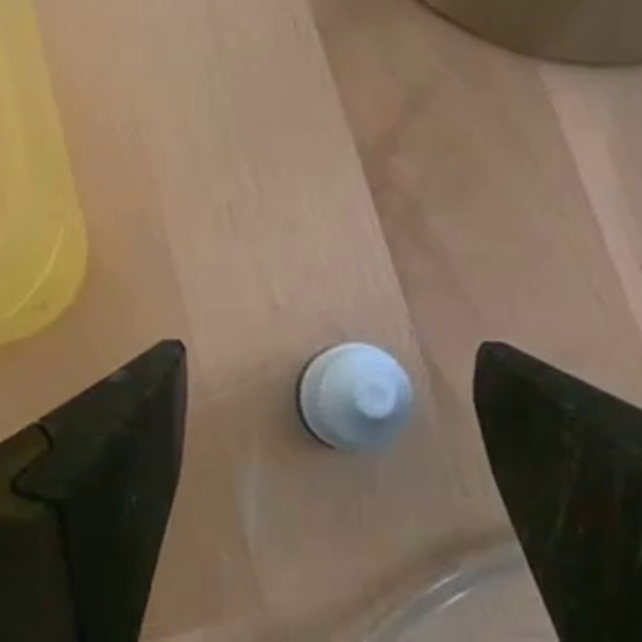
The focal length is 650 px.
required vertical TCP shift to the whitish-grey cap seen at (358, 398), wrist frame	0.8 cm down.
